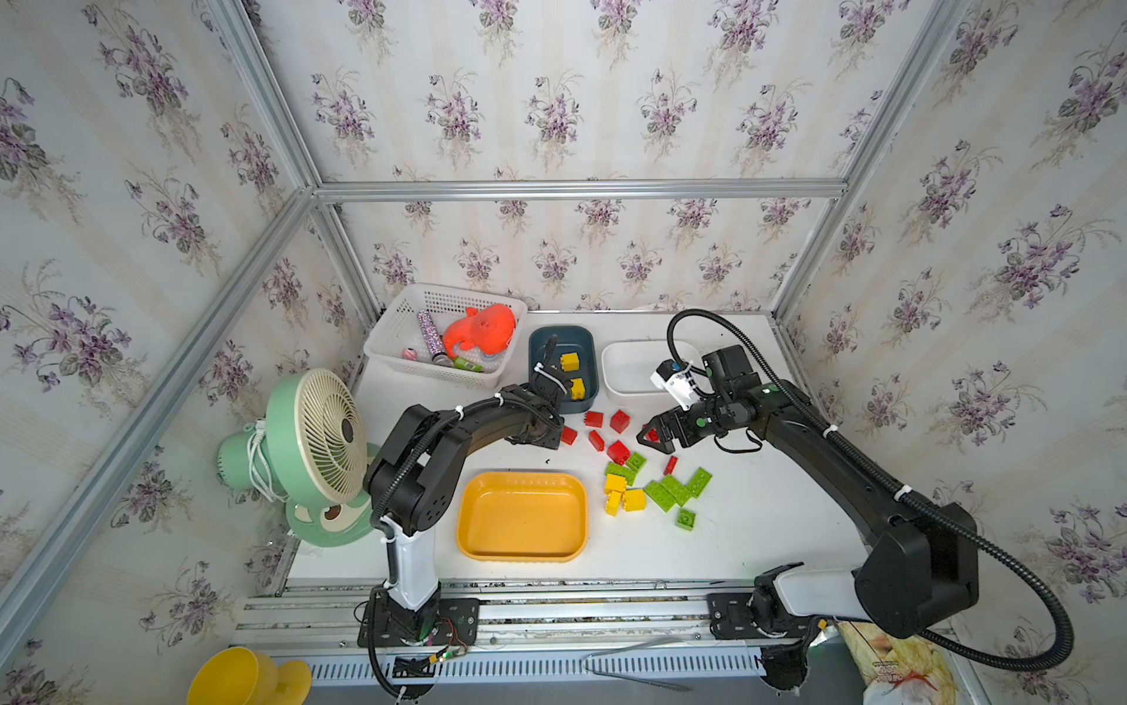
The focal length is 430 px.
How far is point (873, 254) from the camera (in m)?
0.948
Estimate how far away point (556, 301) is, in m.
1.259
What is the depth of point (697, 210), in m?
1.080
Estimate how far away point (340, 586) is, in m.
0.801
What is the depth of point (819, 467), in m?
0.512
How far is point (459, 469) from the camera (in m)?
0.520
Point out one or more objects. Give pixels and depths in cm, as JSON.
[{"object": "red flat lego brick", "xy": [594, 438], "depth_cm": 96.2}, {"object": "yellow lego brick", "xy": [570, 361], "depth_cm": 109.6}, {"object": "red lego brick", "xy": [619, 421], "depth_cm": 97.7}, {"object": "red lego brick", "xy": [618, 452], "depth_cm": 93.8}, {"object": "purple bottle in basket", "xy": [437, 346], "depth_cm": 109.1}, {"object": "green lego brick small square", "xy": [634, 462], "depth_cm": 92.5}]
